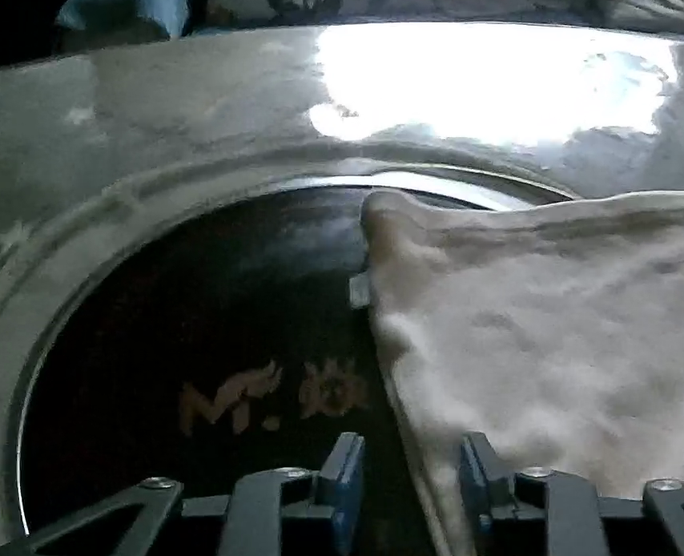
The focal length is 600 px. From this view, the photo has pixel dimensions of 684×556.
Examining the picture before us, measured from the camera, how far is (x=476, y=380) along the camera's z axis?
0.623 feet

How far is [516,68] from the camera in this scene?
1.268 ft

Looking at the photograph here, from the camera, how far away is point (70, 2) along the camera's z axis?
3.382 feet

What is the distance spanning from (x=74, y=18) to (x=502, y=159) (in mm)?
1036

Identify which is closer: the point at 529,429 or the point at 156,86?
the point at 529,429

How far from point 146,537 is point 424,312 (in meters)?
0.147

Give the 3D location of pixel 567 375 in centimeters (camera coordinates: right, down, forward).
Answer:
(7.6, 3.3, 19.0)

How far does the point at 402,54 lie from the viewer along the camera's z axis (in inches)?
15.69

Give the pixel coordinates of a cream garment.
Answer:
[649,348]

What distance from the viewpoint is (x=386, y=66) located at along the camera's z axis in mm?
380

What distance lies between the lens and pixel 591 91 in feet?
1.187

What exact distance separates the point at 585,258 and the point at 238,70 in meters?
0.261

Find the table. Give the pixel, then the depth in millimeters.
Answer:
(88, 115), 343 millimeters

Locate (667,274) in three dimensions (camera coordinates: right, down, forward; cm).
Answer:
(13.7, -0.3, 22.7)

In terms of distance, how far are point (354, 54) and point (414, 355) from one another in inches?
10.71

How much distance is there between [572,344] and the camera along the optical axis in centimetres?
20.1

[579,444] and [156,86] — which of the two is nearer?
[579,444]

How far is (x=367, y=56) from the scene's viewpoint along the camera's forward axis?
39.4 centimetres

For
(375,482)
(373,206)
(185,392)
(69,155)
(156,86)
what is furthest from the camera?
(156,86)
